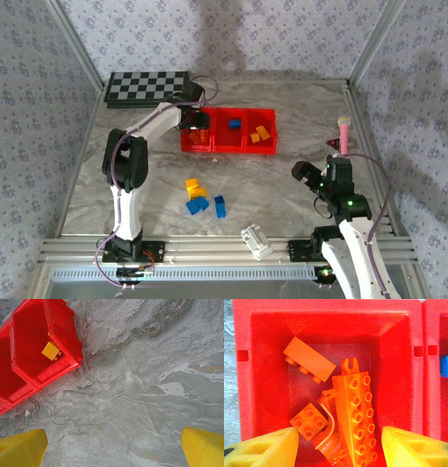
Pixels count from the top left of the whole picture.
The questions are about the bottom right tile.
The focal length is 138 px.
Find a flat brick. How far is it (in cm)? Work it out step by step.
Position in the image: (309, 364)
Opposite edges: (287, 346), (329, 376)
Apparent size = sqrt((329 - 287)**2 + (376 - 346)**2) = 52 px
True size ~ 4.5 cm
Distance = focal length * true size / apparent size = 138 * 4.5 / 52 = 11.9 cm
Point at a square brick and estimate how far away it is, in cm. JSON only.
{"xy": [309, 422], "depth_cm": 15.0}
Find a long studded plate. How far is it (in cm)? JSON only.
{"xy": [356, 414], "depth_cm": 12.1}
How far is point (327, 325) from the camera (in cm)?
10.7
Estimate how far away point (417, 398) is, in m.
0.092
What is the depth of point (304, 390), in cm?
15.7
